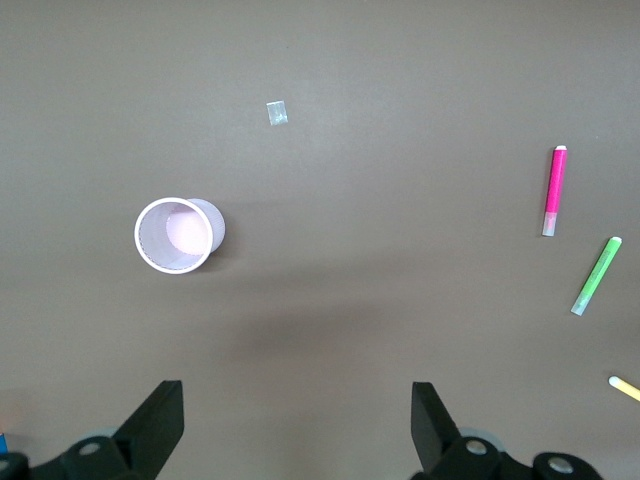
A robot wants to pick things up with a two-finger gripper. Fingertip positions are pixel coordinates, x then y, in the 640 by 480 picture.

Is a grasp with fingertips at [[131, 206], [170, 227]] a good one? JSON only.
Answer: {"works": true}

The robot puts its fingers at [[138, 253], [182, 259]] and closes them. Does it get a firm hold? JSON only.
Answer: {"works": false, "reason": "finger_hits_object"}

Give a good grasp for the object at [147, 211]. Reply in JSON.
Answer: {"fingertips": [[145, 271], [175, 241]]}

